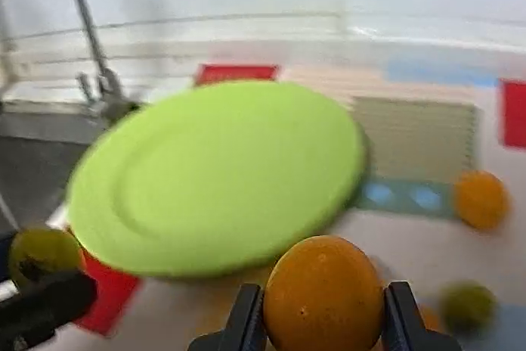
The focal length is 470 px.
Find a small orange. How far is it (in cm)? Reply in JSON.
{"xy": [323, 299], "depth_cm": 10.1}
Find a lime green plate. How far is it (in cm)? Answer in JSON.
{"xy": [213, 177], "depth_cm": 33.7}
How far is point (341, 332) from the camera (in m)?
0.099
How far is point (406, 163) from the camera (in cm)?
33.4
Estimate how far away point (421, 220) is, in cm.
28.9
